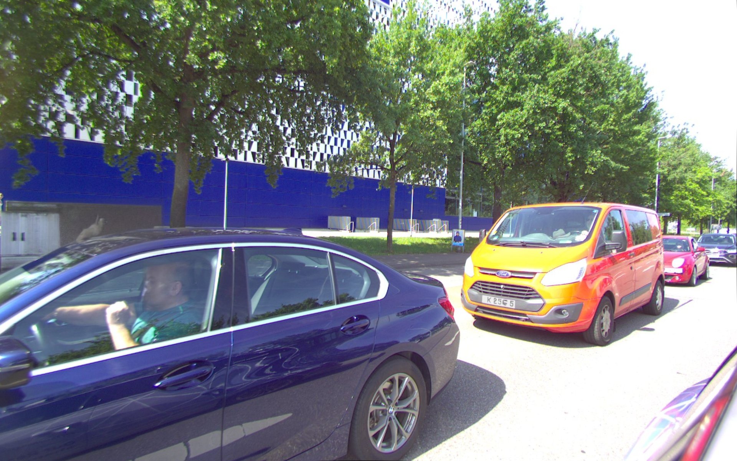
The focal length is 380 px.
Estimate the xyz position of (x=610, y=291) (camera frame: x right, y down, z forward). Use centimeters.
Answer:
(344, 87, 532)

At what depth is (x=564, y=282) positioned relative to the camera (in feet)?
15.7

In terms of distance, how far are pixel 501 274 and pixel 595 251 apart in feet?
4.08

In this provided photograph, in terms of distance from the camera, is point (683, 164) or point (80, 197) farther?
point (683, 164)

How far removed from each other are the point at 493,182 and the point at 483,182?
4.83 ft

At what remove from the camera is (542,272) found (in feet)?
16.0

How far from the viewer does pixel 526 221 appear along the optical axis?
23.3ft

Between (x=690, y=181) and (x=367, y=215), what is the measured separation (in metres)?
35.6

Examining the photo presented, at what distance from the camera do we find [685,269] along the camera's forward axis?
34.8 ft

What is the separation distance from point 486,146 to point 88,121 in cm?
2086

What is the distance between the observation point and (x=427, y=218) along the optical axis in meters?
41.9

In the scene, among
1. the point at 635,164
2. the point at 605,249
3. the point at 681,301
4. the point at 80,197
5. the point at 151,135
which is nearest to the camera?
the point at 605,249

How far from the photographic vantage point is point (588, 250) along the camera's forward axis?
16.4 ft

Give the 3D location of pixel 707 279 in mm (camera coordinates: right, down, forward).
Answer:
(11140, 1652, 12356)

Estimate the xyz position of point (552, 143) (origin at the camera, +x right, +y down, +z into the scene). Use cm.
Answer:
(1105, -462, 2226)

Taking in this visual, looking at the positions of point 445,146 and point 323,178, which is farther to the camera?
point 323,178

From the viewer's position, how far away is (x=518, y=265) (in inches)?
200

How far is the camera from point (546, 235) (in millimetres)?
5895

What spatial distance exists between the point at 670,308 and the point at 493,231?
4304 millimetres

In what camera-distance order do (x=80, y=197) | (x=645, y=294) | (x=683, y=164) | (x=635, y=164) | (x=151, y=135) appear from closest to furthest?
1. (x=645, y=294)
2. (x=151, y=135)
3. (x=80, y=197)
4. (x=635, y=164)
5. (x=683, y=164)

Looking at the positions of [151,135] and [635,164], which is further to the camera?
[635,164]

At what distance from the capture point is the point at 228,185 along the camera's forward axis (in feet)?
90.7

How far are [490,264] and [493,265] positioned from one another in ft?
0.14
